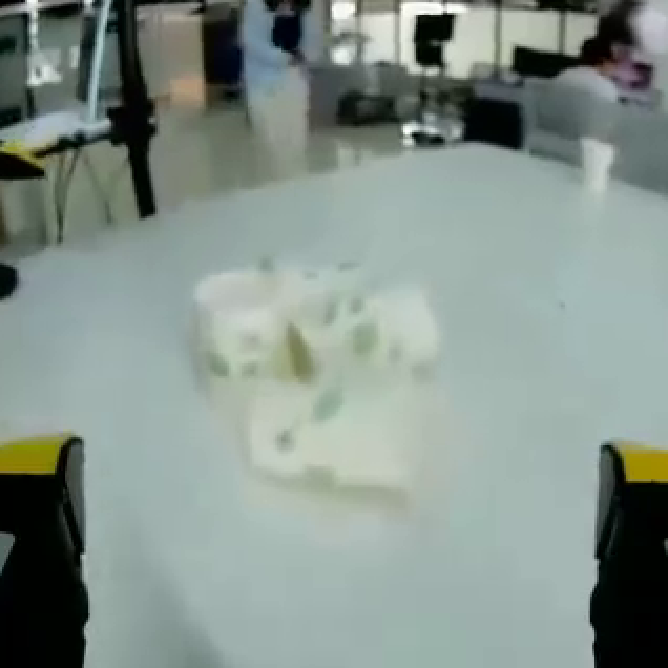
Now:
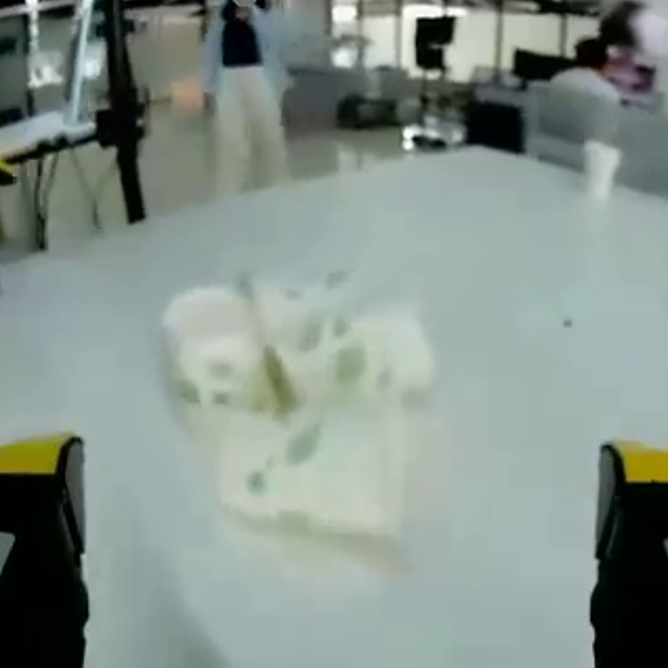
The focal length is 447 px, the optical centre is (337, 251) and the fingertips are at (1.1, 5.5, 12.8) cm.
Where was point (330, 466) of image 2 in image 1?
[350, 427]
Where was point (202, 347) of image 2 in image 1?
[234, 320]
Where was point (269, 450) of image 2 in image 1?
[298, 409]
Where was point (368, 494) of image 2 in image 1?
[384, 452]
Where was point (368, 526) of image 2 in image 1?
[385, 480]
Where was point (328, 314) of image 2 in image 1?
[344, 294]
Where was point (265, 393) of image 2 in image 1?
[287, 366]
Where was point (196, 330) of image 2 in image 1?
[227, 305]
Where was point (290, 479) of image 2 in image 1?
[316, 437]
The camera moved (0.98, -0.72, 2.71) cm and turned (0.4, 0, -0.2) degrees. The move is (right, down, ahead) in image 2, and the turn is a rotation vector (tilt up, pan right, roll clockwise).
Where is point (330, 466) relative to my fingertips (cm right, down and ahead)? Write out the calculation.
In image 1: (350, 427)
Lens distortion: too large to triangulate
Depth by eye ≈ 17.2 cm
Right of the camera ≈ -0.3 cm
Down from the camera ≈ 9.1 cm
From the fingertips = (right, down, depth) - fingertips = (-0.3, 9.1, 17.2) - (1.1, 5.5, 12.8) = (-1.4, 3.6, 4.4) cm
If I closed now, would that point be between the fingertips? no
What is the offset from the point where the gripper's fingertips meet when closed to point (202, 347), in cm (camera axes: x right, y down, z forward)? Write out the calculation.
In image 1: (234, 320)
Lens distortion: too large to triangulate
Depth by eye ≈ 21.2 cm
Right of the camera ≈ -6.7 cm
Down from the camera ≈ 4.8 cm
From the fingertips = (right, down, depth) - fingertips = (-6.7, 4.8, 21.2) - (1.1, 5.5, 12.8) = (-7.8, -0.7, 8.4) cm
If I closed now, would that point be between the fingertips? no
